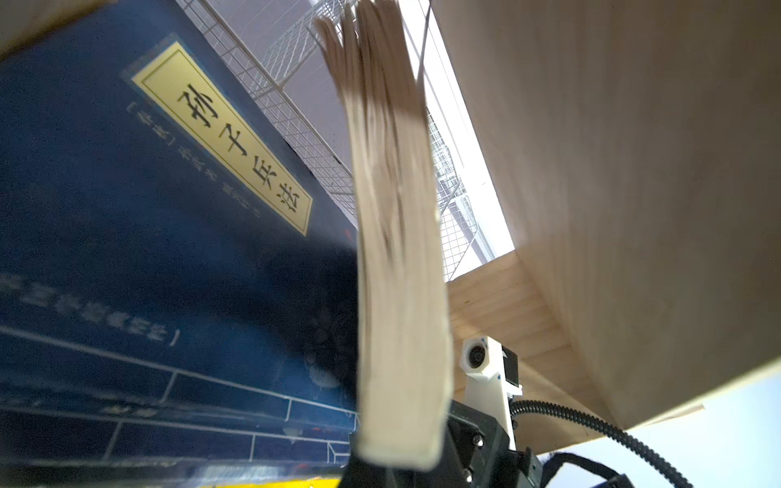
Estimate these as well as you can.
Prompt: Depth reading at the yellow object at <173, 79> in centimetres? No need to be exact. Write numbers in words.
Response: Ten centimetres

